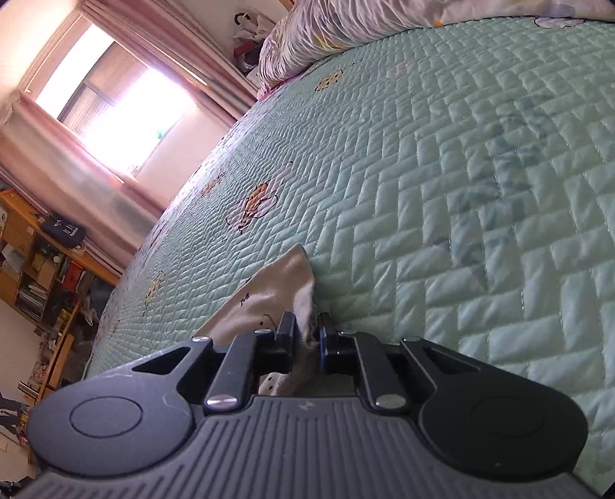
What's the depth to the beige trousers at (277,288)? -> 0.172 m.
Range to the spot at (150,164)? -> 2.218 m.
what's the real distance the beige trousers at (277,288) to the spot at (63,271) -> 2.670 m.
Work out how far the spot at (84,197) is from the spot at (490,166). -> 2.751 m.
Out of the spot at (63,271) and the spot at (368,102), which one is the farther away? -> The spot at (63,271).
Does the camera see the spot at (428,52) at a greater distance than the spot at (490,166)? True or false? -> True.
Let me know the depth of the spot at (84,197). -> 1.933 m.
